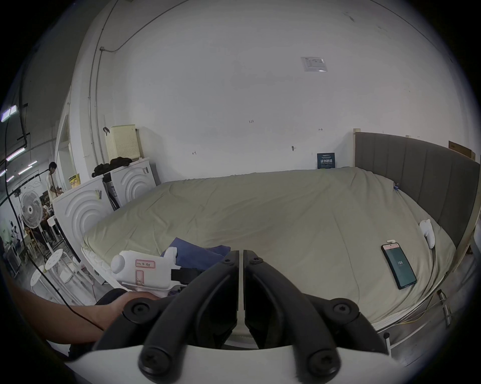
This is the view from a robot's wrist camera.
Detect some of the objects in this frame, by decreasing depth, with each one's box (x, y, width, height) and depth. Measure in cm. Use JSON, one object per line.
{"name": "white washing machine", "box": [110, 158, 46, 49], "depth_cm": 117.1}
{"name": "dark book", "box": [317, 153, 18, 16], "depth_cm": 114.2}

